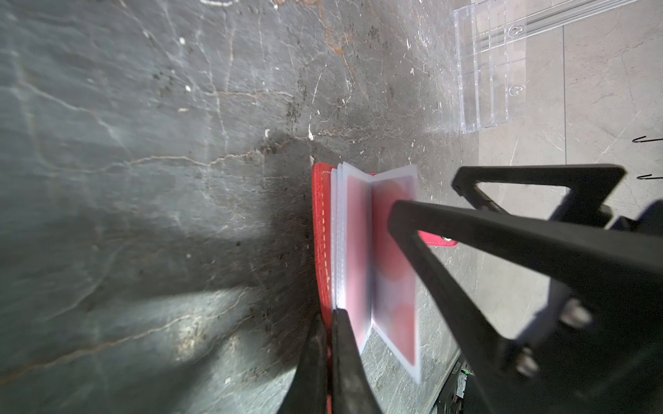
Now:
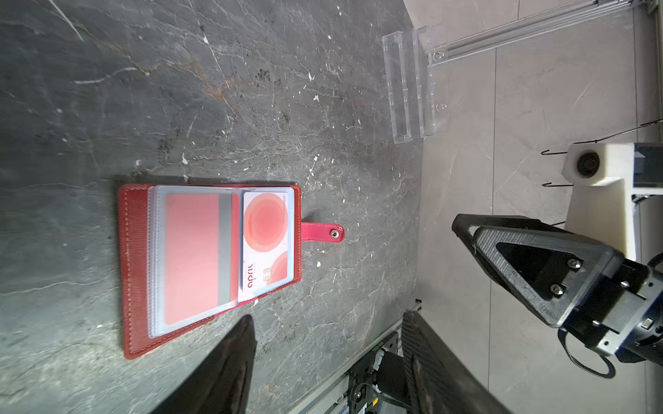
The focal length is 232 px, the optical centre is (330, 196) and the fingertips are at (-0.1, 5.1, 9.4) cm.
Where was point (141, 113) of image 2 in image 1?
[269, 62]
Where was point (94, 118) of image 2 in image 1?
[221, 60]
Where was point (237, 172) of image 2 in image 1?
[355, 155]
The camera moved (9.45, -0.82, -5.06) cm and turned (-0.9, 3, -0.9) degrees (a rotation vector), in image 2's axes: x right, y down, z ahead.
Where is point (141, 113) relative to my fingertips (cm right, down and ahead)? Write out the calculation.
Same point in image 1: (269, 62)
Lens distortion: small
Without the rotation = (269, 62) rotated by (0.9, -3, 0.9) degrees = (257, 54)
Parallax in x = 257 − 141 = 116 px
Pixels from centre = 257 − 330 = -73 px
Depth = (focal length × move right − pixels from centre × move ahead) / parallax = (232 × 9.45 − (-73) × (-5.06)) / 116 = (2192.4 − 369.38) / 116 = 1823.02 / 116 = 15.7 cm
Right of the camera ≈ -12.9 cm
Down from the camera ≈ -5.2 cm
From the fingertips = (right, down, depth) − fingertips = (-12.9, -5.2, 15.7) − (-0.1, 5.1, 9.4) = (-12.8, -10.3, 6.3) cm
Between the fingers? no
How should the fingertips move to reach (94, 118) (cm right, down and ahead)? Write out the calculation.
Same point in image 1: (221, 60)
Lens distortion: small
Without the rotation = (221, 60) rotated by (0.9, -3, 0.9) degrees = (207, 49)
Parallax in x = 207 − 94 = 113 px
Pixels from centre = 207 − 330 = -123 px
Depth = (focal length × move right − pixels from centre × move ahead) / parallax = (232 × 9.45 − (-123) × (-5.06)) / 113 = (2192.4 − 622.38) / 113 = 1570.02 / 113 = 13.9 cm
Right of the camera ≈ -14.2 cm
Down from the camera ≈ -4.4 cm
From the fingertips = (right, down, depth) − fingertips = (-14.2, -4.4, 13.9) − (-0.1, 5.1, 9.4) = (-14.1, -9.5, 4.5) cm
Between the fingers? no
